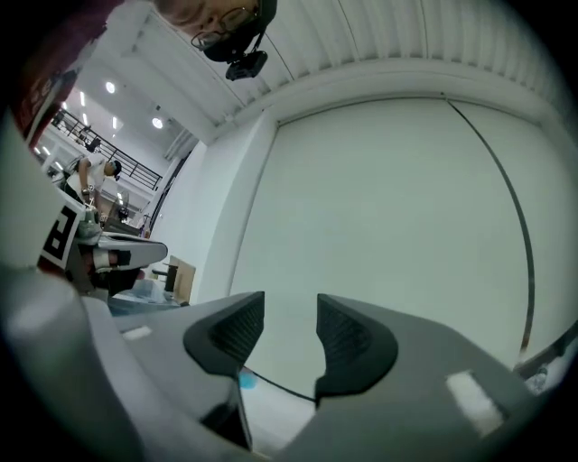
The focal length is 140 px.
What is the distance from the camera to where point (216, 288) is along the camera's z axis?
72.5 cm

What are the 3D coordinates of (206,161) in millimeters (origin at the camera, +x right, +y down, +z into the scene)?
(-1097, -875, 1521)

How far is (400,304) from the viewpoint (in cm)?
40.3

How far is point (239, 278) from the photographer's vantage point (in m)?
0.792

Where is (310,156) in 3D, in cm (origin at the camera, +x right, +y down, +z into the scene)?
(14.7, -52.5, 93.4)

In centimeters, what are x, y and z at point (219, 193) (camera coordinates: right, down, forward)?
(-51.3, -25.0, 91.8)

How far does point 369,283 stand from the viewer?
0.490 metres

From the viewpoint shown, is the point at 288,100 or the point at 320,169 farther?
the point at 288,100

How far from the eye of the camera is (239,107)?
1485mm

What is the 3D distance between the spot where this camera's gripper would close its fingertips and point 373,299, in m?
0.542

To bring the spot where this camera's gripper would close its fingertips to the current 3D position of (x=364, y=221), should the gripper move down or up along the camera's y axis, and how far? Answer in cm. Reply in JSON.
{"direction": "up", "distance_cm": 8.2}

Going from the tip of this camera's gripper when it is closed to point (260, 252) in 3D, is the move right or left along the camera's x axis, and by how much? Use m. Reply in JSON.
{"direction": "left", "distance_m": 0.170}

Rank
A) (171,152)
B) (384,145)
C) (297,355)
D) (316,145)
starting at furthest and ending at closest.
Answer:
(171,152) > (316,145) > (384,145) > (297,355)

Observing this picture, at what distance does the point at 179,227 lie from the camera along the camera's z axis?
1103 mm

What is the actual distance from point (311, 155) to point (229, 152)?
0.849 metres

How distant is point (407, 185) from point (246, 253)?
3.294 feet

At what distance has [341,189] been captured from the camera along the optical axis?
28.17 inches

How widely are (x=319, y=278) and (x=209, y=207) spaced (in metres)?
0.868

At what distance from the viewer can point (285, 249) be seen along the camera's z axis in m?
0.729

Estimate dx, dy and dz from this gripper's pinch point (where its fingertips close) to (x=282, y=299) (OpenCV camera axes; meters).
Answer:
(-0.032, 0.300, 0.521)

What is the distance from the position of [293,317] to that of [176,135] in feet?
23.128

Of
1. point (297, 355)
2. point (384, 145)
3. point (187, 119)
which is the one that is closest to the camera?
point (297, 355)

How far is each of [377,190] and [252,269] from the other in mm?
815

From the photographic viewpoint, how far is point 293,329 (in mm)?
546

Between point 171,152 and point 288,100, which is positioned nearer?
point 288,100

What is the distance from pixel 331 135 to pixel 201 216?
1179 mm

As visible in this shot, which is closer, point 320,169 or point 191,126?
point 320,169
